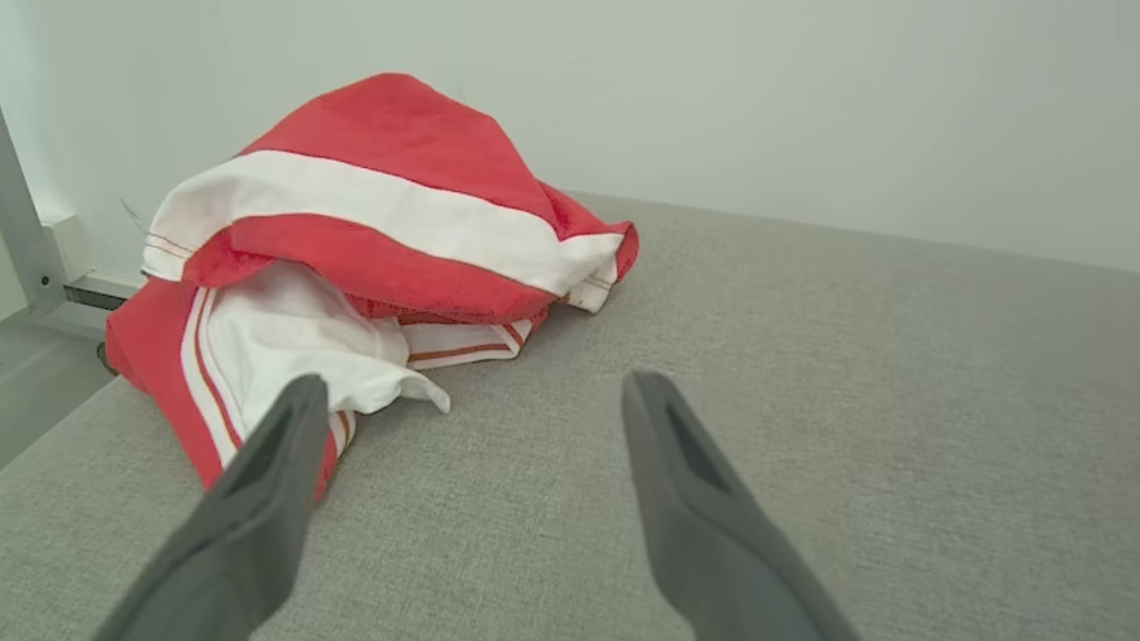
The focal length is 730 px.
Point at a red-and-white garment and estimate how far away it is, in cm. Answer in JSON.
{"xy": [368, 255], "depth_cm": 29.0}
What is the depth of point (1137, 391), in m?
0.315
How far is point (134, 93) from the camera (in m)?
0.853
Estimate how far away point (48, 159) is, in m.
0.951
